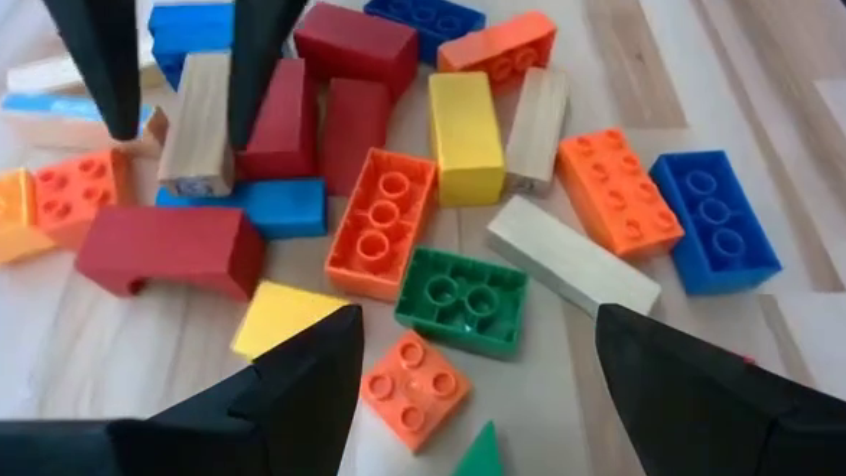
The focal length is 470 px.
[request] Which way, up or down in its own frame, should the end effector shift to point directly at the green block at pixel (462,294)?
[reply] It's down.
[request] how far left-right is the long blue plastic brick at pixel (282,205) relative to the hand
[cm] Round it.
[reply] Looks like 8 cm left.
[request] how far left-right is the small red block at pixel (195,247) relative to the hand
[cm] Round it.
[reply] Looks like 10 cm left.
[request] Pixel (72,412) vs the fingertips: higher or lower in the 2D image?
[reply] In the 2D image, pixel (72,412) appears lower than the fingertips.
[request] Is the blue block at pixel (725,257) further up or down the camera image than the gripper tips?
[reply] The blue block at pixel (725,257) is further up in the camera image.
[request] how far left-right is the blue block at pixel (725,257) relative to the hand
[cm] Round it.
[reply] Looks like 11 cm right.
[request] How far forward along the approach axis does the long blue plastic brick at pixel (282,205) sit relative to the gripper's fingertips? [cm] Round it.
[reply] 11 cm ahead.
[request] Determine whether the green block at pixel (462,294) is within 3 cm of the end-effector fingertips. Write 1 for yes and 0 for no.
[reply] 0
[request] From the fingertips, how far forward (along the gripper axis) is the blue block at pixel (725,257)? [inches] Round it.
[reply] Estimated 3 in.
